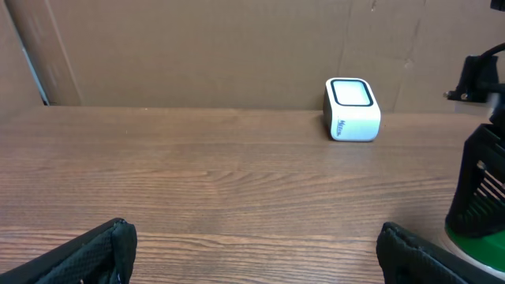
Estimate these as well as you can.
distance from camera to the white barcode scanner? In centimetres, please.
About 47.2 cm.

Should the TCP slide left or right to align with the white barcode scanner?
The answer is right.

